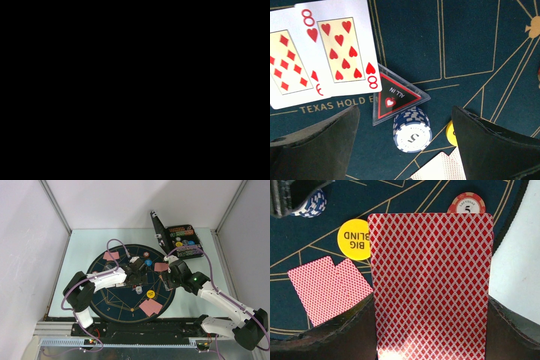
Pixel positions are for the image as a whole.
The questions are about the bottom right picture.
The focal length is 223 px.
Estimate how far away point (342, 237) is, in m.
0.271
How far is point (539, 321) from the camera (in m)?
0.296
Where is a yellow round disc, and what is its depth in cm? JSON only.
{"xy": [354, 239], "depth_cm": 27.0}
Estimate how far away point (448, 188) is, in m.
0.262
